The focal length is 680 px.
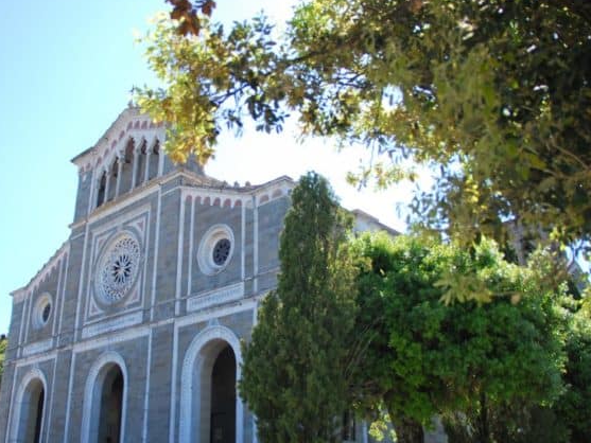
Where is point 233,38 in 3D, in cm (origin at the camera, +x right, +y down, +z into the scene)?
(-60, -178, 651)

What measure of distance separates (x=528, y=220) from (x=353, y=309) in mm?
7864

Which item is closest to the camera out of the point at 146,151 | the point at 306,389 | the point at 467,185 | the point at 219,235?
the point at 467,185

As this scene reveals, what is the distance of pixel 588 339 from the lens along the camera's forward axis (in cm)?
1773

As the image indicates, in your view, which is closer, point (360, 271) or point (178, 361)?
point (360, 271)

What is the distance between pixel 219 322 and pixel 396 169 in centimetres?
1361

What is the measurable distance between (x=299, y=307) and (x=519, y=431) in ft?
23.5

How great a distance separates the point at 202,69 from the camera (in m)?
6.53

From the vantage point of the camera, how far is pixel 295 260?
13.2 metres

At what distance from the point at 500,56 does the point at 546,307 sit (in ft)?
34.3

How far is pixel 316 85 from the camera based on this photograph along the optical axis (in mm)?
6855

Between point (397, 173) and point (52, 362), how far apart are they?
22.5 m

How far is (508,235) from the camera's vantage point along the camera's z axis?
5.30 meters

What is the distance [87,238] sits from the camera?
2724cm

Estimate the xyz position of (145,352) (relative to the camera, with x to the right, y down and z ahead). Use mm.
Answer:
(-4979, 4360, 22355)

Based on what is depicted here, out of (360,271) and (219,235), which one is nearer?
(360,271)

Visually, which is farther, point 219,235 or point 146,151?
point 146,151

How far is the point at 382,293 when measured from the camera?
1388 centimetres

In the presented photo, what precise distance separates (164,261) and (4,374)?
11.3 meters

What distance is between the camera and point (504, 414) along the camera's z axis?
52.5 ft

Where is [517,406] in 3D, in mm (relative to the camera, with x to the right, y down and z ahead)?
(4937, 4131, 15583)

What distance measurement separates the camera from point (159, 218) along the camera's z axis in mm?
23910

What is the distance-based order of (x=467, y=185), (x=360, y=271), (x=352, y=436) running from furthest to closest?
1. (x=352, y=436)
2. (x=360, y=271)
3. (x=467, y=185)
